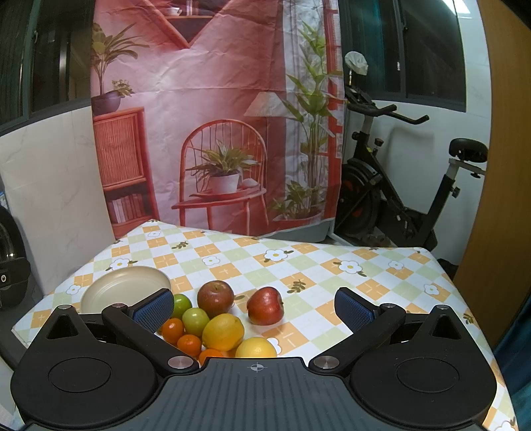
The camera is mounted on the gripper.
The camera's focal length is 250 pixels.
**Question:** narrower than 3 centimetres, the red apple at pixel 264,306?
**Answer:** No

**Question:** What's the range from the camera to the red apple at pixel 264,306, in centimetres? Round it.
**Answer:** About 37 centimetres.

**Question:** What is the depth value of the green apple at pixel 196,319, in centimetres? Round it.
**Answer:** 36 centimetres.

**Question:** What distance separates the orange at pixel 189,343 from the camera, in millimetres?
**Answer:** About 329 millimetres from the camera.

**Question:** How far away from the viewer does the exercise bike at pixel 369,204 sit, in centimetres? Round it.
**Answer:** About 135 centimetres from the camera.

